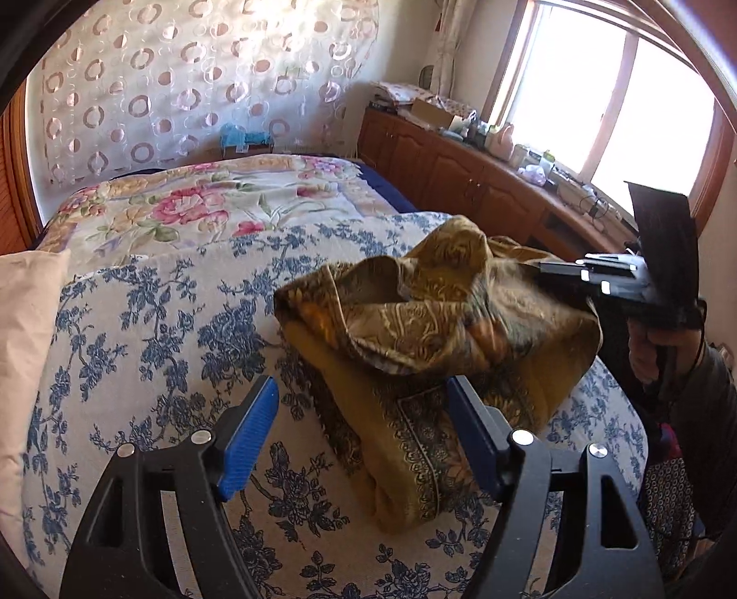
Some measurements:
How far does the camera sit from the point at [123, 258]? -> 51.8 cm or so.
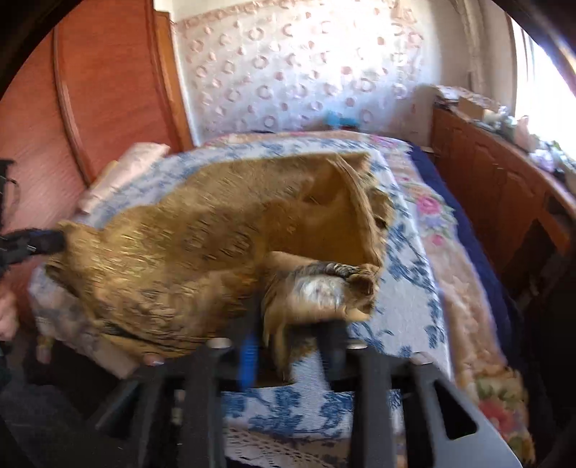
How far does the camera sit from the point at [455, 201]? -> 68.4 cm or so.
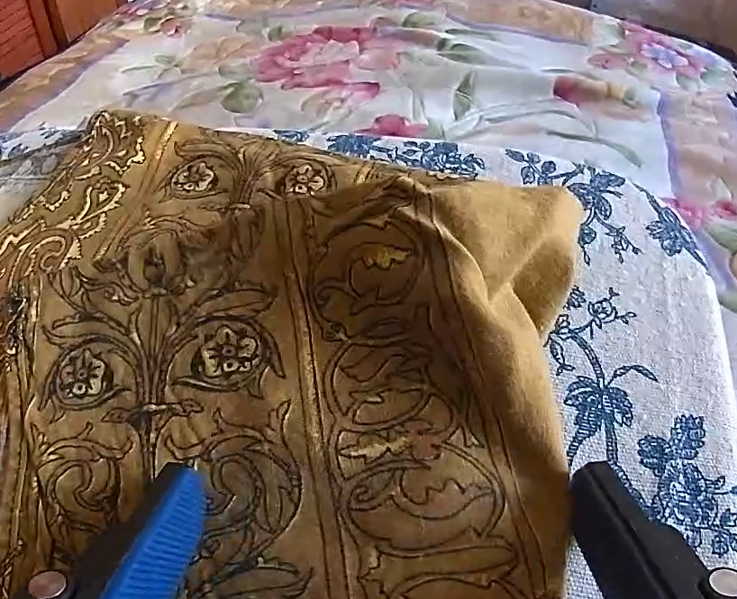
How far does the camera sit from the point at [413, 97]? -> 72.7 cm or so.
